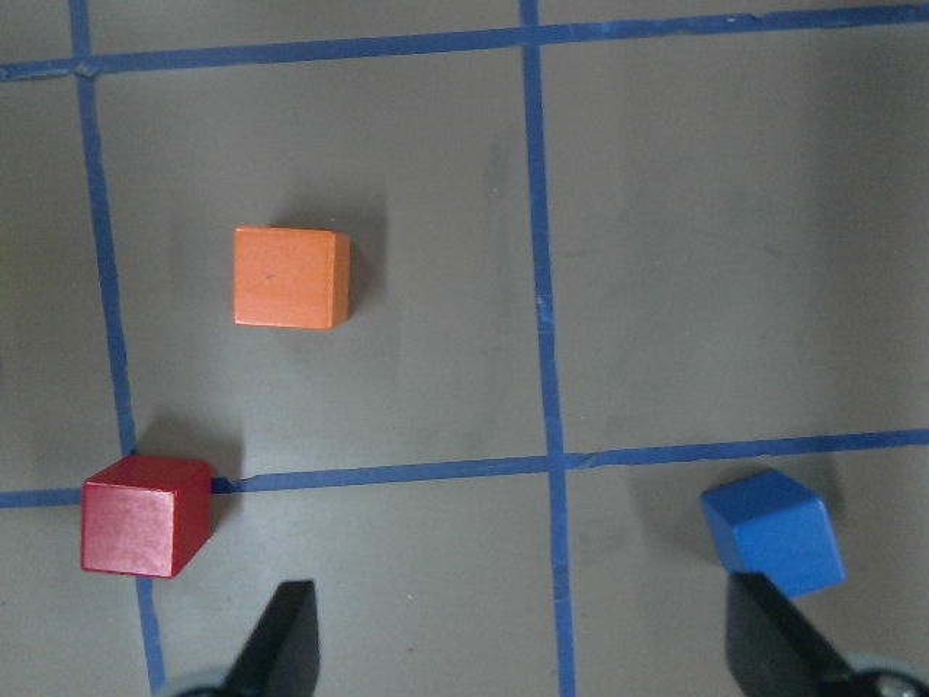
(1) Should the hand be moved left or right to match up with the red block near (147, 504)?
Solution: Left
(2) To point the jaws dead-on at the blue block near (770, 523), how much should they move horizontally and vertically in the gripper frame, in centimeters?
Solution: 14.3 centimeters to the right and 5.1 centimeters down
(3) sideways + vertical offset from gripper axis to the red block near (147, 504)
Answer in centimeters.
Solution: 17.7 centimeters to the left and 3.9 centimeters down
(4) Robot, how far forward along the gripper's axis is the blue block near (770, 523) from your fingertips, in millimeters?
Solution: 185 millimeters
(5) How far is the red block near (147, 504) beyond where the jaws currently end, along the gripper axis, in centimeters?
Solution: 17.8 centimeters
